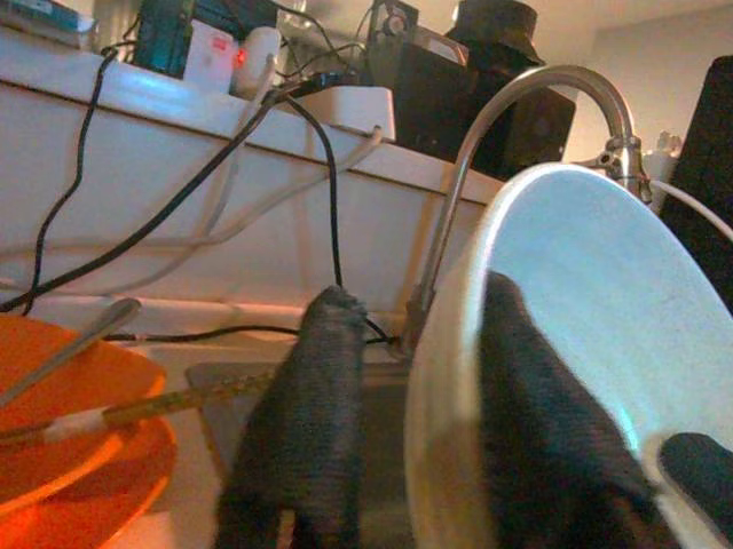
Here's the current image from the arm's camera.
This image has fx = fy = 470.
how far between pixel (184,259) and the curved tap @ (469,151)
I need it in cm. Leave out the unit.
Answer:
31.9
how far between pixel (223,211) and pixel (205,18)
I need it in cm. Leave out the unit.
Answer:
18.2
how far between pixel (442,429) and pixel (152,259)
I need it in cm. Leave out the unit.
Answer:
42.2
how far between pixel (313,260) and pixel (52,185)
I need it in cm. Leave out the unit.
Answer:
24.8
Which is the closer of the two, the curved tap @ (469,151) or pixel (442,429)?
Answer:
pixel (442,429)
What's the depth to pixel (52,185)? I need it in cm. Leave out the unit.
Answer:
36.9
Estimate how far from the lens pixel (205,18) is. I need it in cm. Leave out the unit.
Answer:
43.5
